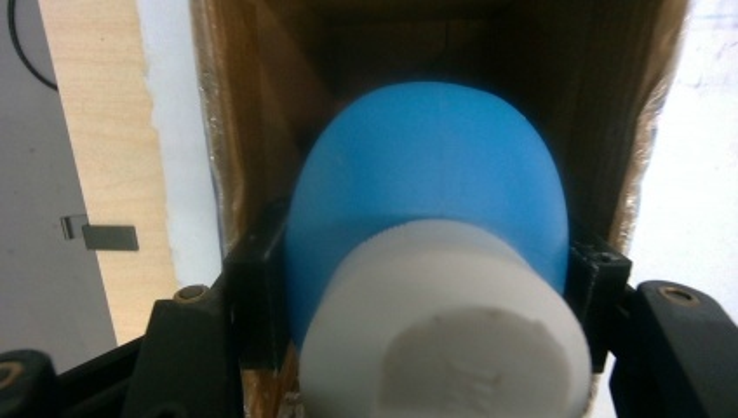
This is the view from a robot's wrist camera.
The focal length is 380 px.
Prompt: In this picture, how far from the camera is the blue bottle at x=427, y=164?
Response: 0.072 meters

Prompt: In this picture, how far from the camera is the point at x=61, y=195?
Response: 1.006 meters

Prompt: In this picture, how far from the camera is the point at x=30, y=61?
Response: 0.913 meters

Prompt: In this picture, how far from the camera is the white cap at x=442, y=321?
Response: 0.051 meters

